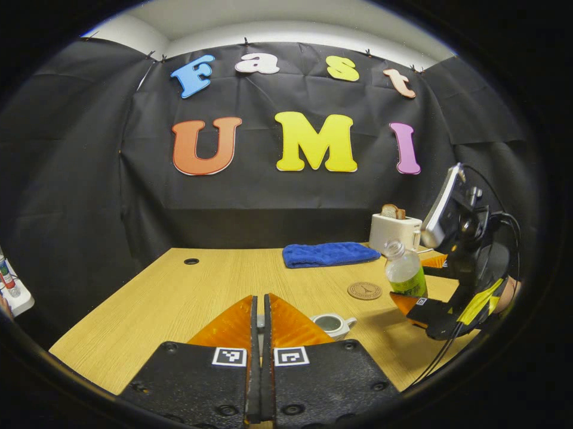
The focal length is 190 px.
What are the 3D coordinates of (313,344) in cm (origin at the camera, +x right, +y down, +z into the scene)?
(1.6, 6.8, 6.9)

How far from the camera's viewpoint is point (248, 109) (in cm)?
68.1

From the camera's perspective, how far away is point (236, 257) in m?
0.626

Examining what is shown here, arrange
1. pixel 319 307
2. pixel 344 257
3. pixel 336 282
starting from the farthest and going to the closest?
pixel 344 257
pixel 336 282
pixel 319 307

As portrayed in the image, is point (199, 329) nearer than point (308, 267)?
Yes

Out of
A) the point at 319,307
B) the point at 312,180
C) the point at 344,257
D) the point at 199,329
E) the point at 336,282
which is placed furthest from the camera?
the point at 312,180

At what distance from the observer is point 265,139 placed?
0.694 m

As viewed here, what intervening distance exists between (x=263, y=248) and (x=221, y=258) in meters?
0.180

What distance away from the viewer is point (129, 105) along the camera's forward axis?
523 mm

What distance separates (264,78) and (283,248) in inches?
34.47

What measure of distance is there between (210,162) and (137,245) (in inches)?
20.51

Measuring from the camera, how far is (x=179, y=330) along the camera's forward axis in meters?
0.227

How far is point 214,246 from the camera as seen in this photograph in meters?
0.695

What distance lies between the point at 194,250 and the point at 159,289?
1.059 feet

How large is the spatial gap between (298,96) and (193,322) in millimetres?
944

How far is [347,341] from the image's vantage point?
69 mm

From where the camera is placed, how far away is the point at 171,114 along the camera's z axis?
61.9 cm

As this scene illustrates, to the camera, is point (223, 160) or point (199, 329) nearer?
point (199, 329)

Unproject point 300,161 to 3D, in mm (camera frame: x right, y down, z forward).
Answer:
(59, -233, 711)

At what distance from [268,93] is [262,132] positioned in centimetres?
23.7

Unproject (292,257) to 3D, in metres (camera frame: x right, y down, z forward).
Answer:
(0.021, 0.147, 0.568)

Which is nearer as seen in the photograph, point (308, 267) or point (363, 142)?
point (308, 267)

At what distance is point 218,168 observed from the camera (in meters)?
0.675
